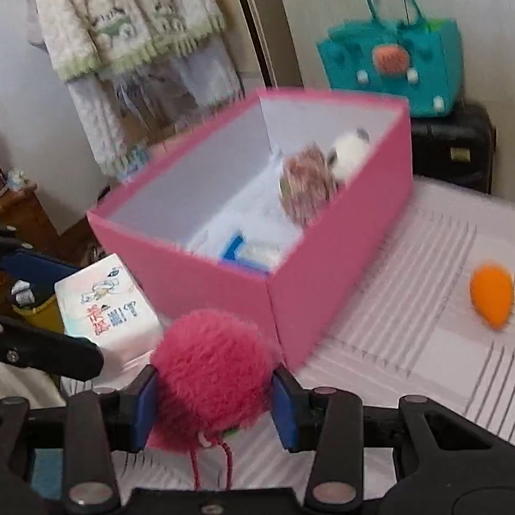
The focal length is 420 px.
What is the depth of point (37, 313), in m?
1.210
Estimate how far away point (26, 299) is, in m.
1.213
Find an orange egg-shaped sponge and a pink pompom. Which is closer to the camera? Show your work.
Orange egg-shaped sponge: pixel (492, 287), depth ≈ 27.6 cm
Pink pompom: pixel (215, 364), depth ≈ 13.1 cm
Comparison: 13.1 < 27.6
Closer: pink pompom
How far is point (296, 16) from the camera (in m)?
0.979
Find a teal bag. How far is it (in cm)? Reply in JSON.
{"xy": [415, 62], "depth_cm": 72.6}
